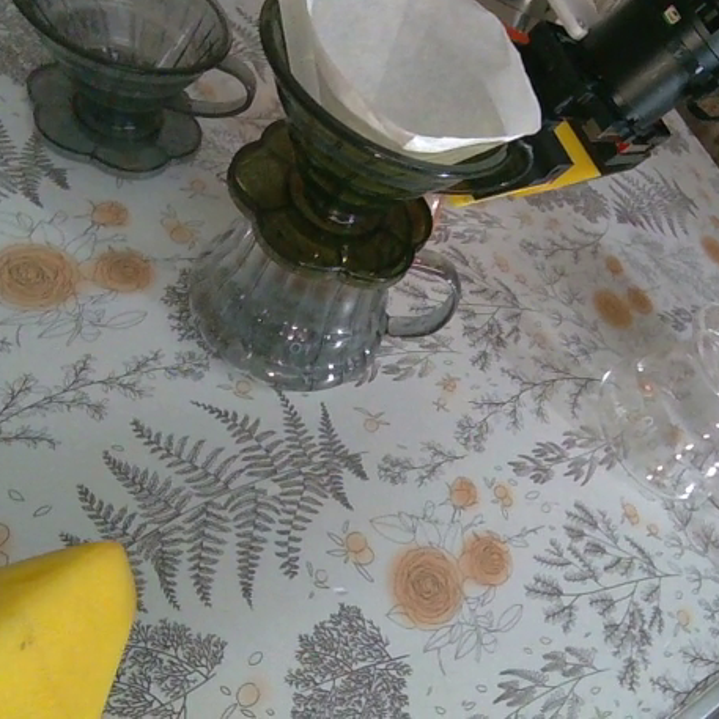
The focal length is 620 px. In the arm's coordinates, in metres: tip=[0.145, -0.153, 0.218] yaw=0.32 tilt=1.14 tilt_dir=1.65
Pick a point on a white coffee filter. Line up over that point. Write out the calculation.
White coffee filter: at (403, 58)
Going straight down, the gripper lands at: (198, 700)
Error right in the picture ≈ 0.011 m
Error up in the picture ≈ 0.227 m
Picture right, in the arm's axes = (cos(yaw), sin(yaw)) = (cos(0.32), sin(0.32)) = (0.949, 0.315)
Picture up, in the arm's axes = (-sin(yaw), cos(yaw)) = (-0.315, 0.949)
Move = error right × picture right + error up × picture up = 0.011 × (0.949, 0.315) + 0.227 × (-0.315, 0.949) = (-0.061, 0.219) m
Goal = tip + move = (0.145, -0.153) + (-0.061, 0.219) = (0.084, 0.066) m
Length of the move = √((-0.061)² + 0.219²) = 0.227 m
Lined up already (within 0.02 m)? 0.227 ≥ 0.02, so no
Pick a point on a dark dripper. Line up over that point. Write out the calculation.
Dark dripper: at (372, 153)
Going straight down, the gripper lands at: (198, 700)
Error right in the picture ≈ -0.002 m
Error up in the picture ≈ 0.142 m
Picture right, in the arm's axes = (cos(yaw), sin(yaw)) = (cos(0.32), sin(0.32)) = (0.949, 0.315)
Picture up, in the arm's axes = (-sin(yaw), cos(yaw)) = (-0.315, 0.949)
Move = error right × picture right + error up × picture up = -0.002 × (0.949, 0.315) + 0.142 × (-0.315, 0.949) = (-0.047, 0.134) m
Goal = tip + move = (0.145, -0.153) + (-0.047, 0.134) = (0.098, -0.019) m
Length of the move = √((-0.047)² + 0.134²) = 0.142 m
Lined up already (within 0.02 m)? 0.142 ≥ 0.02, so no
